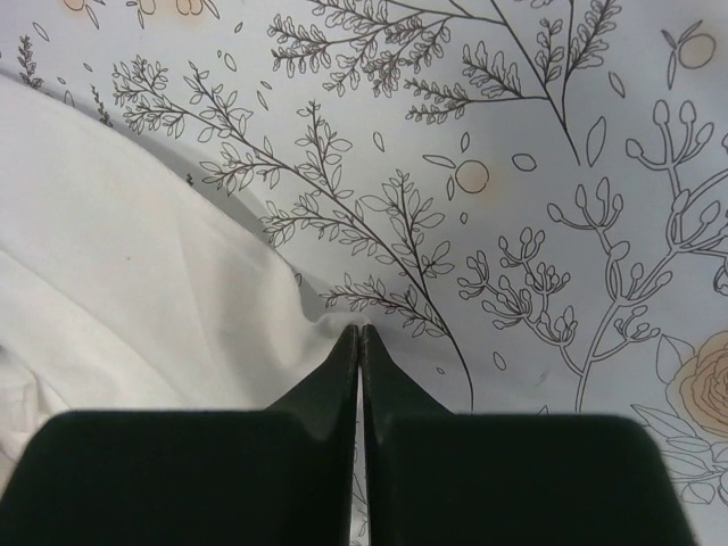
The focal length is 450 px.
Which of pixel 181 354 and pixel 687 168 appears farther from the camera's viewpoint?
pixel 181 354

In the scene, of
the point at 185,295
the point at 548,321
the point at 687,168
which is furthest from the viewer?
the point at 185,295

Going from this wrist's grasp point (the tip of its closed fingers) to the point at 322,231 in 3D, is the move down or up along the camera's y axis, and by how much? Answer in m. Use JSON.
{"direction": "up", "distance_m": 0.034}

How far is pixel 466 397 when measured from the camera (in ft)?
0.49

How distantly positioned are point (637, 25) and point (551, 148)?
1.20 inches

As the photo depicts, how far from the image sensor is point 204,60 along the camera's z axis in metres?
0.13

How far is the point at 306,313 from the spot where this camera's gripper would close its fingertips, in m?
0.02

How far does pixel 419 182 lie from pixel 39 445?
4.32 inches

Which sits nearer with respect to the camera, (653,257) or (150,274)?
(653,257)

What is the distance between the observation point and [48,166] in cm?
16.3

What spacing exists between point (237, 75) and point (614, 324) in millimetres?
131

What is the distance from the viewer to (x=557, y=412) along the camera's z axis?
14.2 centimetres

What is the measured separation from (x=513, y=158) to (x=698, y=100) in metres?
0.04

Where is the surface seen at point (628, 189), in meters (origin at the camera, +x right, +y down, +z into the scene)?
(0.066, -0.022, 0.111)

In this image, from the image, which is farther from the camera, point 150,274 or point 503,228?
point 150,274

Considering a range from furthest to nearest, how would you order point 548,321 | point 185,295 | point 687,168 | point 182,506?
point 185,295 → point 548,321 → point 687,168 → point 182,506

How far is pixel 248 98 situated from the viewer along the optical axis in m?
0.13

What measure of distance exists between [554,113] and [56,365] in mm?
229

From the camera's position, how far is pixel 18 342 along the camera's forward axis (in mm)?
208

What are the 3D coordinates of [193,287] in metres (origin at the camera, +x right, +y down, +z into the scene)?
(-0.063, 0.003, 0.165)

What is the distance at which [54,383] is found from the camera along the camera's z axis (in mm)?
212

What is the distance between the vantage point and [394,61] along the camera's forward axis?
117 mm

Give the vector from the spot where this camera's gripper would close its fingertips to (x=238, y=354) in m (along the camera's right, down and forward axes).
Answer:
(-0.047, 0.010, 0.022)

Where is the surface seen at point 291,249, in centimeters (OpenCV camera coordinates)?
(-2.4, -0.9, 14.9)

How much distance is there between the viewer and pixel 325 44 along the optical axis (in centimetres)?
12.0

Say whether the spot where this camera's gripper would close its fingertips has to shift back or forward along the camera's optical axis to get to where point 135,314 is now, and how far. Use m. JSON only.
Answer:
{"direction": "forward", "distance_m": 0.030}
